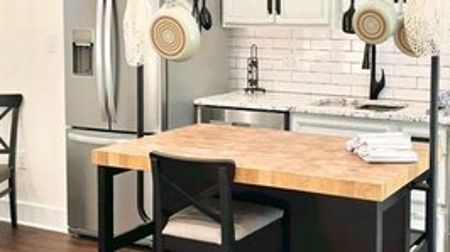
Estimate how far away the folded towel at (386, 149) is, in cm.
280.3
